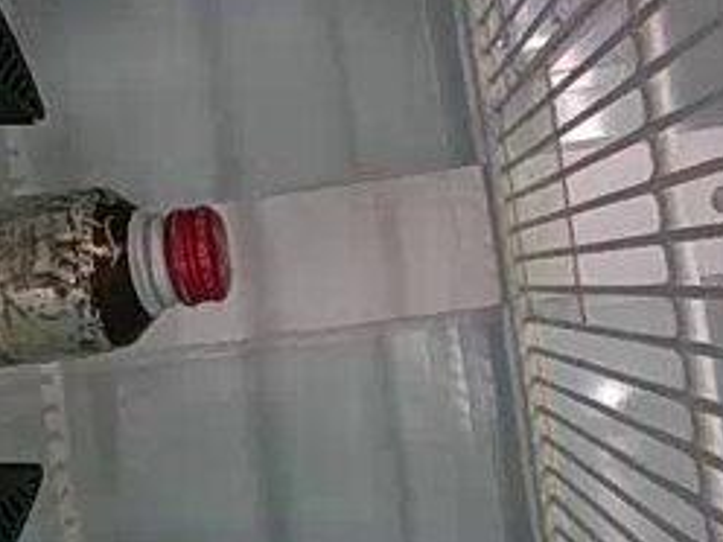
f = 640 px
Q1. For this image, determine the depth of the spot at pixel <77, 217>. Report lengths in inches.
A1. around 8.4 inches

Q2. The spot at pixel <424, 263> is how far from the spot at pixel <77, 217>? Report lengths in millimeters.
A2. around 211 millimeters

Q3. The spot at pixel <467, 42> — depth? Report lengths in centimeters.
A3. around 38.7 centimeters

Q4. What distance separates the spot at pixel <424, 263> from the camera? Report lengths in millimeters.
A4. around 374 millimeters

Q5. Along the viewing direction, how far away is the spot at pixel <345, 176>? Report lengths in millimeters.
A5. around 389 millimeters

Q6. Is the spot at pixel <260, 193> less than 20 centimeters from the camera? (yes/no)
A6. no

